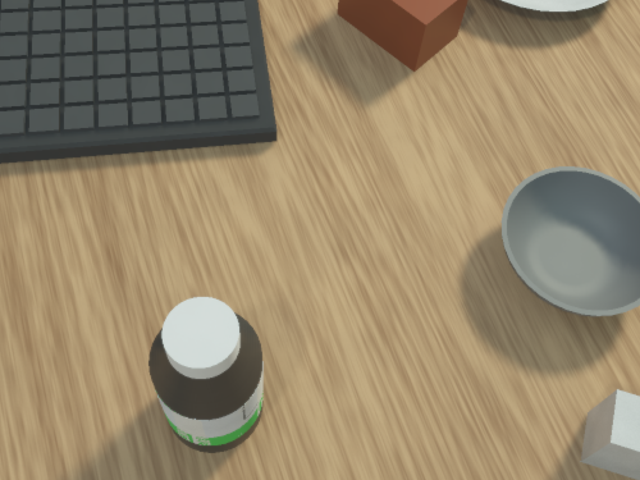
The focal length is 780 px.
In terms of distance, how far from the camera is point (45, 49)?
1.578 ft

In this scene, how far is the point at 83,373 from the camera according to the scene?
0.406 m

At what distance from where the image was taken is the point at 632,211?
447 mm

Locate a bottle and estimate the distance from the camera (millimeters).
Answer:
(208, 374), 314 millimeters

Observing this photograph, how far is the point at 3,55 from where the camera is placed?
477 millimetres

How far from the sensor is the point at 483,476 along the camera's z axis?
0.392m

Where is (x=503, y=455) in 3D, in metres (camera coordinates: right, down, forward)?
(0.094, 0.110, 0.398)

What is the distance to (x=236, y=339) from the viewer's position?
313 millimetres

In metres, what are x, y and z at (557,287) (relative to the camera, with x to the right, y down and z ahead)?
(0.135, 0.027, 0.440)

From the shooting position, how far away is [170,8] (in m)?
0.503

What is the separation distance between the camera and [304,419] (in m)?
0.401
